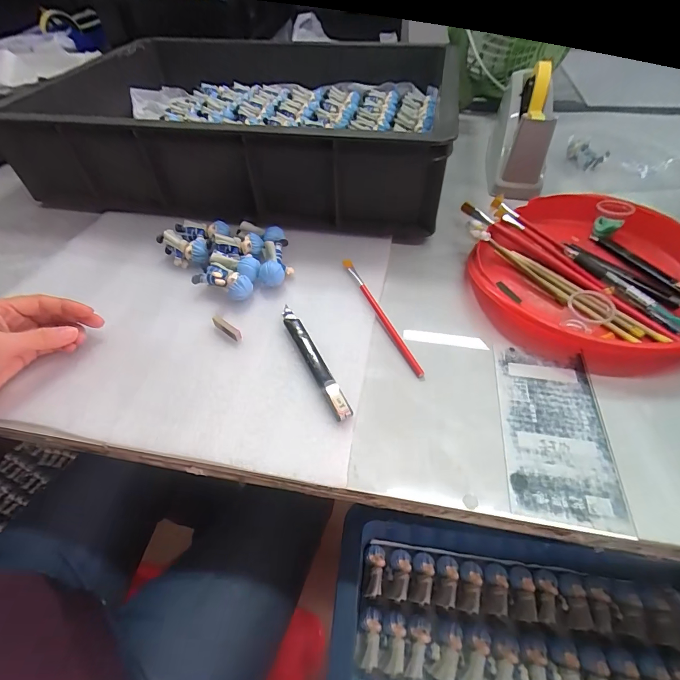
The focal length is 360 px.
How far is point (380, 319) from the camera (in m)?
0.368
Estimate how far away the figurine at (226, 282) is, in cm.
38.6
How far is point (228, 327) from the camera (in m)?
0.354
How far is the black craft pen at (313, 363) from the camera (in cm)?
33.2
